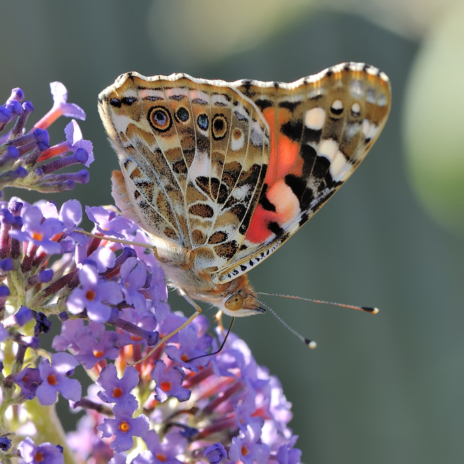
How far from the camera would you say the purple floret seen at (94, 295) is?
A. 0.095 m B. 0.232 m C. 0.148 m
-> A. 0.095 m
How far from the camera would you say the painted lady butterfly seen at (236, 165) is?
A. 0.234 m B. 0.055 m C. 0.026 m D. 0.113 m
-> D. 0.113 m
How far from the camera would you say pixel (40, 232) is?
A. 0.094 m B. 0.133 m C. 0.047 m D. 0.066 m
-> A. 0.094 m
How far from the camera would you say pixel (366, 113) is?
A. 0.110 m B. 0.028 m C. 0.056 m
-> A. 0.110 m
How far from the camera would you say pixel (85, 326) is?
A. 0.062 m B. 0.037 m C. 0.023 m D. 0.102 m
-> D. 0.102 m
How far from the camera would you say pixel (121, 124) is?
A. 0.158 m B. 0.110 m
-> B. 0.110 m
